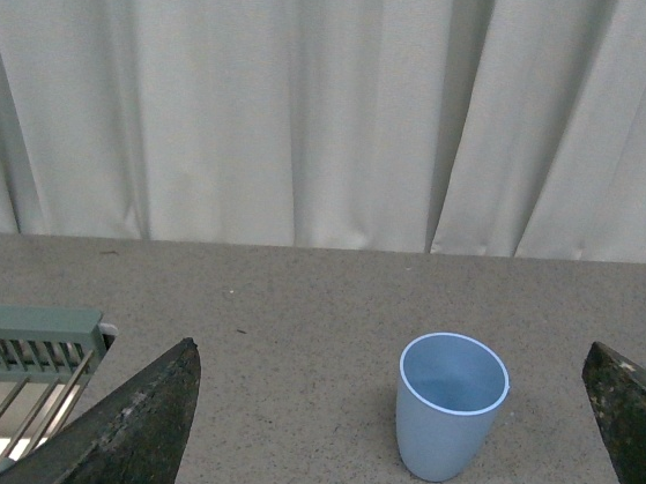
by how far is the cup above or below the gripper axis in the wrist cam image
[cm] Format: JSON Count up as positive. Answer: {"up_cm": -20.7}
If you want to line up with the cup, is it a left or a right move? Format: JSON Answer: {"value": "right"}
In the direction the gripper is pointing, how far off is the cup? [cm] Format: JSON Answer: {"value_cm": 20.6}
